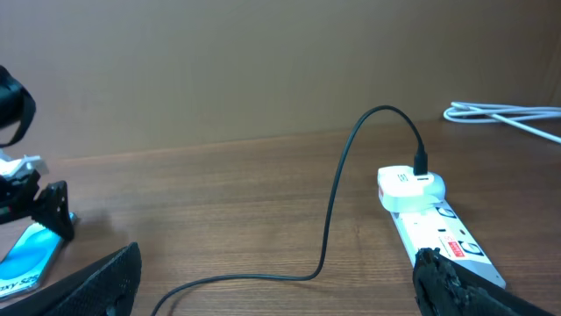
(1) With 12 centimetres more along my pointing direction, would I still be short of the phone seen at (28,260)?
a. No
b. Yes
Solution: b. Yes
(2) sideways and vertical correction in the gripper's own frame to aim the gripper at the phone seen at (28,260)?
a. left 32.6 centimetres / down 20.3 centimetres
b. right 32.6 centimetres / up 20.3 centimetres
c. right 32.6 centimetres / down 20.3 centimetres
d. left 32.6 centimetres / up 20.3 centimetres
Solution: a. left 32.6 centimetres / down 20.3 centimetres
